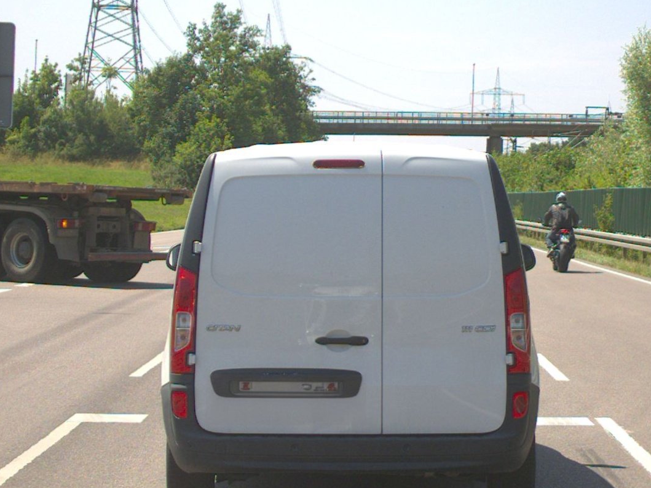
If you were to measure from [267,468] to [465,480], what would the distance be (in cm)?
87

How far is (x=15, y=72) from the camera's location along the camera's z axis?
50.6 metres

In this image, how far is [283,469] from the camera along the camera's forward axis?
30.8ft

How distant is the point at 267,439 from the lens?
9337mm

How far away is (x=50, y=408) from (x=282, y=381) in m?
5.90

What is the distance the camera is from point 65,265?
116ft

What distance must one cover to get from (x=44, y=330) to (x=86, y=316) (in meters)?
2.51

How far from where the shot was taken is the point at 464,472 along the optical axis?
928 cm

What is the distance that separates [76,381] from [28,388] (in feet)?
2.49

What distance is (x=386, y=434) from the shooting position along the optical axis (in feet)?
30.5

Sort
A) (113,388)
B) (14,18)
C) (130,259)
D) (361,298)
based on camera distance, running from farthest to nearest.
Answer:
(14,18) → (130,259) → (113,388) → (361,298)

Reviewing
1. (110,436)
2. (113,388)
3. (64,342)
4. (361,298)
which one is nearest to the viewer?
(361,298)

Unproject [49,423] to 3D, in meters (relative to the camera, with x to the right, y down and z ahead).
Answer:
(-1.84, 1.19, 14.11)

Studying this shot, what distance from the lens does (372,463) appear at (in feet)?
30.6

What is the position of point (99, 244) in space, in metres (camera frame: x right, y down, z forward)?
(-3.80, 0.01, 35.49)

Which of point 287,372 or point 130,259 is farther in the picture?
point 130,259

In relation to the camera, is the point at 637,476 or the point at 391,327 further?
the point at 637,476

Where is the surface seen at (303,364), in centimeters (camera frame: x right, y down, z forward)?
(-10, 53, 935)

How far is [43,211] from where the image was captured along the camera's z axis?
37048mm

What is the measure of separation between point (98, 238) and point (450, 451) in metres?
26.6

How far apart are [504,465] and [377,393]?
2.15ft

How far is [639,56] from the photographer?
65.3 meters

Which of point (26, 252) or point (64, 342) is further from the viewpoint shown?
point (26, 252)
